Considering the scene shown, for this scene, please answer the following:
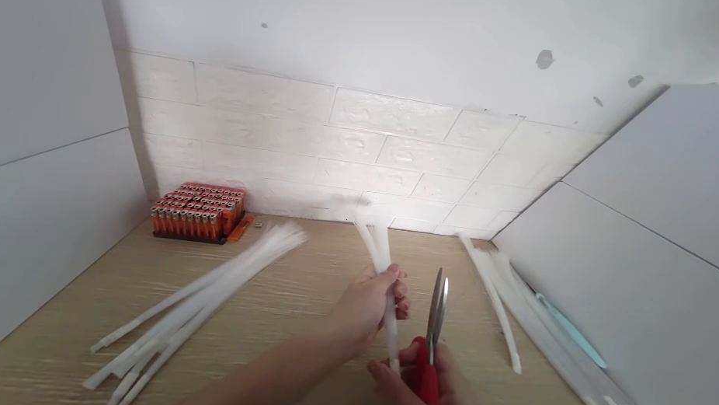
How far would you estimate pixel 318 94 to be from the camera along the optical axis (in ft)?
1.101

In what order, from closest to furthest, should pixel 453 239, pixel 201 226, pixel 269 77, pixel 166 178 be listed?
pixel 269 77 → pixel 201 226 → pixel 166 178 → pixel 453 239

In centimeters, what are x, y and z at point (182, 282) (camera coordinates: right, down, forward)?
(-25.5, 15.2, 35.3)

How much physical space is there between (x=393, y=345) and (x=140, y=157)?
20.86 inches

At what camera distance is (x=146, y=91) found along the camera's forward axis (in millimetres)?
309

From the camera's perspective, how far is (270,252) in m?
0.413

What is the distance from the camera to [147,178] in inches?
17.11

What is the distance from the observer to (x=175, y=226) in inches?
15.37

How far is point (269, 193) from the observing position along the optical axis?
0.484 metres

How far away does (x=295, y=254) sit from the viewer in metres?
0.445

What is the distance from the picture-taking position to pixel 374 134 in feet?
1.301

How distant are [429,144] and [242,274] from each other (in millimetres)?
403

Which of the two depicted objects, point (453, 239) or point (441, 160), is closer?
point (441, 160)

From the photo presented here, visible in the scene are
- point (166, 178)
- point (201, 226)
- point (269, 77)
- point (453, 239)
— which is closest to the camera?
point (269, 77)

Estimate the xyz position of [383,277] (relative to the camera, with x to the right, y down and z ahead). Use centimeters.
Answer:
(2.6, 11.2, 30.4)

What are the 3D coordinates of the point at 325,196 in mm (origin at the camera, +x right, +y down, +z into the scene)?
(-70, -18, 498)

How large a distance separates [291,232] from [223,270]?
0.469 feet

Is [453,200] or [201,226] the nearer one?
[201,226]

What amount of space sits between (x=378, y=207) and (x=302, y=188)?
16.9 centimetres

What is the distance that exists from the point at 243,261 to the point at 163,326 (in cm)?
12.0

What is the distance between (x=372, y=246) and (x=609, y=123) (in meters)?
0.470

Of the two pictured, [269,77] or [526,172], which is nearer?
[269,77]

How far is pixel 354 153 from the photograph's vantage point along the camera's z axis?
1.384 ft
